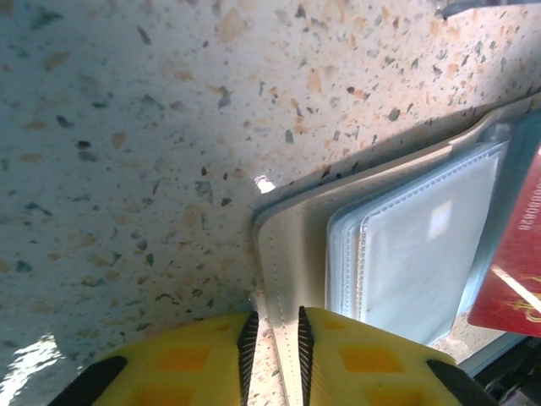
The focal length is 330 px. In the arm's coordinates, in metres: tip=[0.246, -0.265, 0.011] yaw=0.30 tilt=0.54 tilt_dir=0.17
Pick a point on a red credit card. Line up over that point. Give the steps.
Red credit card: at (508, 304)
Going straight down, the gripper lands at: (272, 319)
Offset right in the image ~ 0.091 m
Offset up in the image ~ -0.022 m (measured in the arm's xy plane; from this camera angle, the point appears above the landing spot)
Image right, in the arm's axes = (cos(yaw), sin(yaw)) = (cos(0.30), sin(0.30)) = (0.955, 0.296)
Image up, in the arm's axes = (-sin(yaw), cos(yaw)) = (-0.296, 0.955)
Move = offset right * image right + offset up * image up = 0.091 * (0.955, 0.296) + (-0.022) * (-0.296, 0.955) = (0.093, 0.006) m
Target = tip + move = (0.246, -0.265) + (0.093, 0.006) = (0.339, -0.259) m
Length of the move = sqrt(0.093**2 + 0.006**2) = 0.093 m
Already lined up (within 0.02 m)? 0.093 >= 0.02, so no
